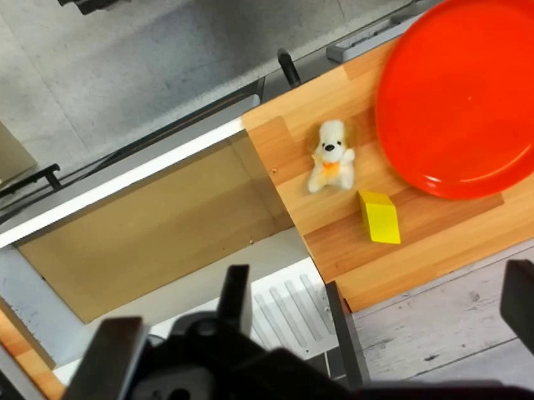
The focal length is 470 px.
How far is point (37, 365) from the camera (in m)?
0.582
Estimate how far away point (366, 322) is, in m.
0.455
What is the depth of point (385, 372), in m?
0.382
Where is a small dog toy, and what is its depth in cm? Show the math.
Pixel: (333, 158)
Edge pixels: (330, 120), (330, 186)
Size in the image = 186 - 120 = 66 px
Actual size ≈ 5.9 cm
Depth = focal length · actual size / size in the image = 470 · 5.9 / 66 = 42.0 cm
